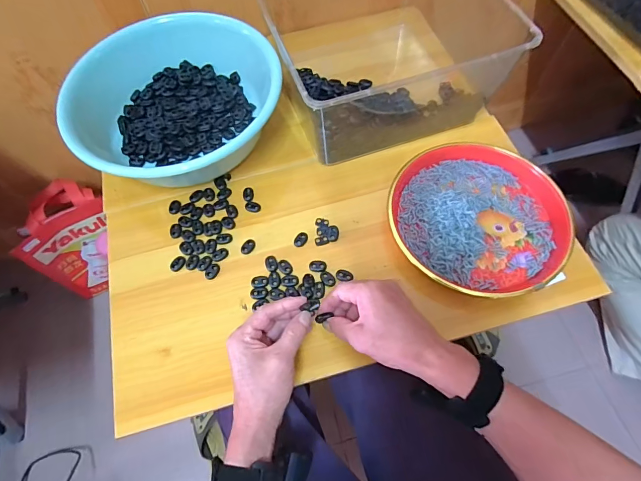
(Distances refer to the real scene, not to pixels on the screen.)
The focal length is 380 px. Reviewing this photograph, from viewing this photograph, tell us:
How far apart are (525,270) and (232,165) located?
410 mm

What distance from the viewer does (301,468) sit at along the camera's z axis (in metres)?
0.385

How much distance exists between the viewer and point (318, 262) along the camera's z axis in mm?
484

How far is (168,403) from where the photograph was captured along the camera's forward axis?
421mm

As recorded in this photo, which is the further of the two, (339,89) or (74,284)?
(74,284)

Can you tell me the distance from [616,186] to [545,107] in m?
0.565

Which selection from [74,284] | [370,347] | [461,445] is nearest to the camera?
[370,347]

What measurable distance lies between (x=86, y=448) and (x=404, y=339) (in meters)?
0.807

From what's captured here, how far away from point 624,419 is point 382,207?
74.0cm

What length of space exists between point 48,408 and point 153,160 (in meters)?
0.694

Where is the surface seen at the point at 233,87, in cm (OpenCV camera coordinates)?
(-13.8, -23.9, 58.3)

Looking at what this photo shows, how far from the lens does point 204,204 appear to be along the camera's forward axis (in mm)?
517

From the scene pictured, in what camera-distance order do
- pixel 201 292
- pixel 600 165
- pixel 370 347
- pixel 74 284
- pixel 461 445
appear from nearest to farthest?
pixel 370 347 < pixel 461 445 < pixel 201 292 < pixel 74 284 < pixel 600 165

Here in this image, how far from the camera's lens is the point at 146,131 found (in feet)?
1.789

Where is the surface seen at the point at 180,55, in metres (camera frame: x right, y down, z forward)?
(-0.218, -0.287, 0.577)

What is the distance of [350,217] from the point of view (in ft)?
1.687

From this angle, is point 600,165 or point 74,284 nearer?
point 74,284

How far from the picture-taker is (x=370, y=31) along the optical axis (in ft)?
2.275

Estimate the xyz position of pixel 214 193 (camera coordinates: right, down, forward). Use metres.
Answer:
(-0.150, -0.066, 0.525)

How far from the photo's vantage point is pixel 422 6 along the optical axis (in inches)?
27.04

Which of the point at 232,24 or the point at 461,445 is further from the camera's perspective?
the point at 232,24

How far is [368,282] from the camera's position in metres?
0.385

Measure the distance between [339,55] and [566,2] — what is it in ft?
1.321
